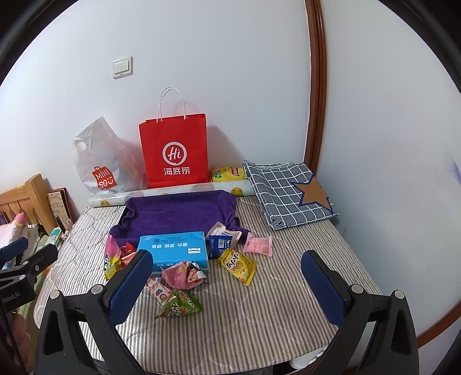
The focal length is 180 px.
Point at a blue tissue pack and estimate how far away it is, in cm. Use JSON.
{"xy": [168, 250], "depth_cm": 34.6}
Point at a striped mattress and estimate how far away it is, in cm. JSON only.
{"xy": [272, 320], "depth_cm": 27.2}
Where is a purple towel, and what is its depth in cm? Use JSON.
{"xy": [181, 213], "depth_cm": 54.8}
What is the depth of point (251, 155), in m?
0.75
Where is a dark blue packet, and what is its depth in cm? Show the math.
Position in the image: (219, 244)
Opposite edges: (220, 235), (220, 256)
Size in pixels = 256 - 235 = 21 px
Real size ≈ 4.9 cm
Distance = focal length × real size / size in pixels = 180 × 4.9 / 21 = 42.0 cm
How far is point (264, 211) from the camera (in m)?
0.53
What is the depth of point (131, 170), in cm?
57.5
